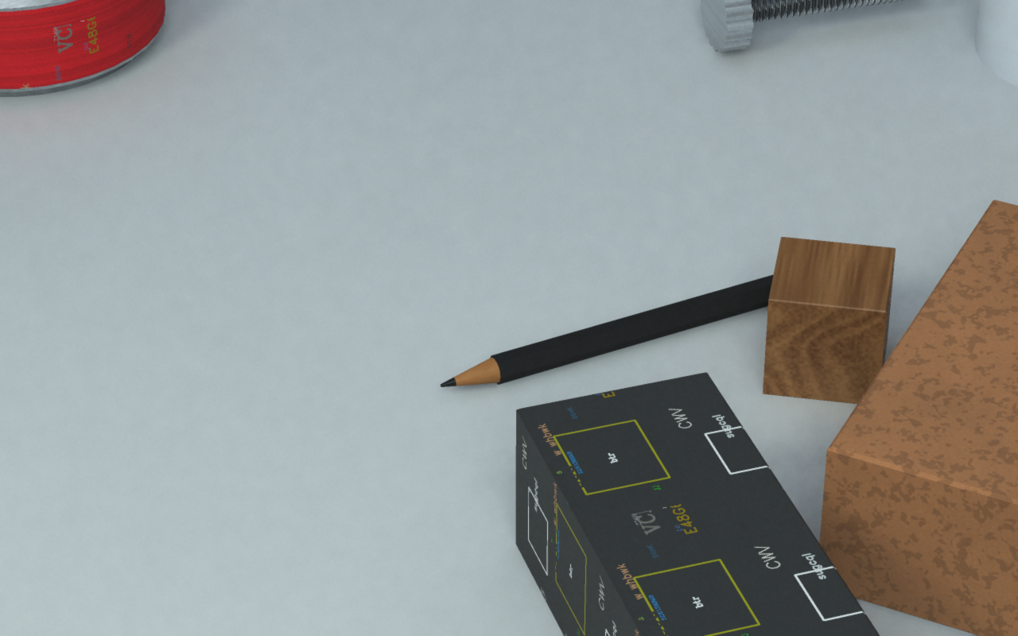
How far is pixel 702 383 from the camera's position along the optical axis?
2.188 feet

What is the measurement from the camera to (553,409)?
25.95 inches

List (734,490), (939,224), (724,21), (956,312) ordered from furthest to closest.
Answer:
(724,21) → (939,224) → (956,312) → (734,490)

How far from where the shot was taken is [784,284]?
0.72 meters

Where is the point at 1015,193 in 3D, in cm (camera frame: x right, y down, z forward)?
(13.8, -3.4, 80.8)

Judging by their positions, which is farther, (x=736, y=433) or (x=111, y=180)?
(x=111, y=180)

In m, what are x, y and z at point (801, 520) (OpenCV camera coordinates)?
(0.062, 0.043, 0.627)

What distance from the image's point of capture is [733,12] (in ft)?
2.81

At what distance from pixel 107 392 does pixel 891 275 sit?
0.20m

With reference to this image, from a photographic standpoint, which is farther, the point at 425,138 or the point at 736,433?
the point at 425,138

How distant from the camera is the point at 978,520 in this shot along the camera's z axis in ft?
2.10

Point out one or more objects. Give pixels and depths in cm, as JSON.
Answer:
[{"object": "block", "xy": [827, 319], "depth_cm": 71.5}]

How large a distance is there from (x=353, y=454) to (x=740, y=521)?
0.12 meters

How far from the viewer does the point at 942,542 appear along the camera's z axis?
0.65 m

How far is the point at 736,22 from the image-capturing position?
0.86 meters

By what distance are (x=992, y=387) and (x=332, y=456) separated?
159 mm

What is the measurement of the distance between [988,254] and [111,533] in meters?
0.22

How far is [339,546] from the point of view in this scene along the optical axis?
0.68 metres
